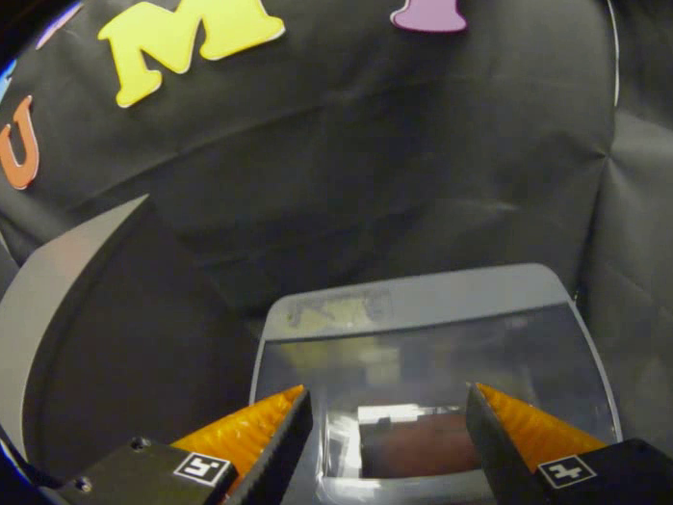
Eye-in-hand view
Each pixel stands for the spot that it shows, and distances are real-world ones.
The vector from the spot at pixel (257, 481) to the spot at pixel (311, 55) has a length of 59.9cm.
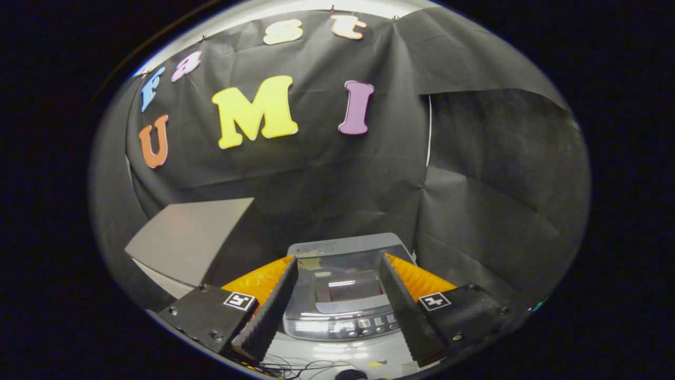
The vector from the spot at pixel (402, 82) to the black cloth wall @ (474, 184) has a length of 60.9cm.
